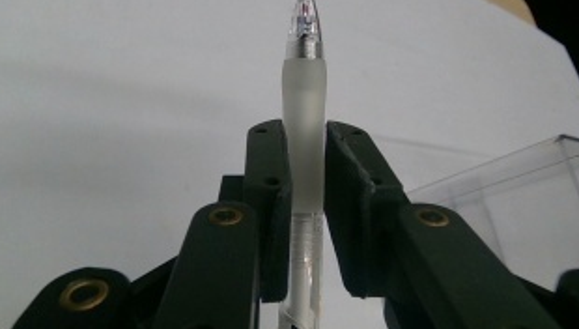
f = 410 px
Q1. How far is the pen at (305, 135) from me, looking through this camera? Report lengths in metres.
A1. approx. 0.099 metres

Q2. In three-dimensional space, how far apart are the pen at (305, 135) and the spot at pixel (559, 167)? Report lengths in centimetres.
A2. approx. 13.2 centimetres

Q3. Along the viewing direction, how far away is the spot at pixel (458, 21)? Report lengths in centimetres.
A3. approx. 38.5 centimetres

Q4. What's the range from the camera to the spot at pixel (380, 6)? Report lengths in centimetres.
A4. approx. 31.4 centimetres

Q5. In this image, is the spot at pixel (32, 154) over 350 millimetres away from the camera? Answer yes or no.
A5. no

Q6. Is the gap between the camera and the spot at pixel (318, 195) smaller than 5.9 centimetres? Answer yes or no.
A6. no

